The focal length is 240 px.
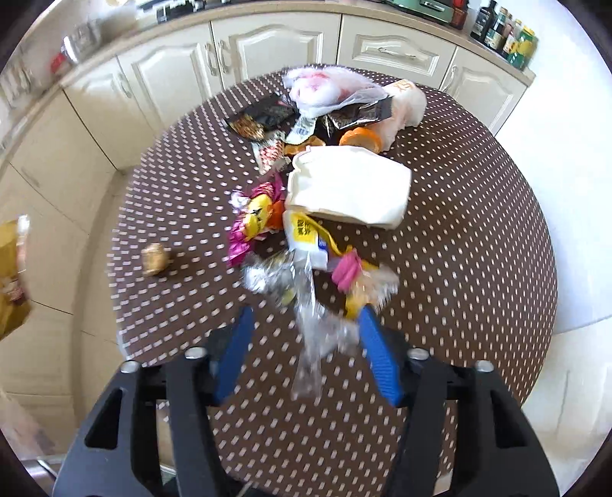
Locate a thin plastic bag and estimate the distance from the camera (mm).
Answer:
(321, 88), 184 mm

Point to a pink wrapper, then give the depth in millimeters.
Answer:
(249, 226), 151 millimeters

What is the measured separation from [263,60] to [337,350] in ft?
2.69

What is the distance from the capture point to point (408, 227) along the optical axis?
0.19 metres

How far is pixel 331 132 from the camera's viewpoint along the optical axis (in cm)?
20.9

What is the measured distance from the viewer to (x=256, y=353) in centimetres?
15.0

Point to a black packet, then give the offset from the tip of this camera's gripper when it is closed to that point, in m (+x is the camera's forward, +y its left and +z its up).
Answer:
(264, 115), offset (0.100, 0.046, 0.184)

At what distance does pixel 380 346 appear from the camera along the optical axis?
0.284ft

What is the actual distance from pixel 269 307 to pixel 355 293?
0.06 m

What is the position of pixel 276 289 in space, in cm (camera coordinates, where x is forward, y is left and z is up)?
(16.6, 2.1, -2.9)

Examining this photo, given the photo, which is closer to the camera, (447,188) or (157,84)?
(447,188)

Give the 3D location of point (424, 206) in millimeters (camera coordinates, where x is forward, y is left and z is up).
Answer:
(200, -112, 39)

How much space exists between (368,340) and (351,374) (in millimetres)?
63

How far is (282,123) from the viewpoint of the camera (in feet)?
0.77

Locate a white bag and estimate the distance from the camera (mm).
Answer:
(348, 191), 162 mm

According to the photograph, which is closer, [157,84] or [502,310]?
[502,310]

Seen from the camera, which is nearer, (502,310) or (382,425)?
(382,425)

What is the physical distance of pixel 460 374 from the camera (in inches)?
2.60

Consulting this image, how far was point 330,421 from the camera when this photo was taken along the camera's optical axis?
0.13 meters

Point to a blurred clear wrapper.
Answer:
[314,337]

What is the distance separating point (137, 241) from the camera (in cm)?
18.0
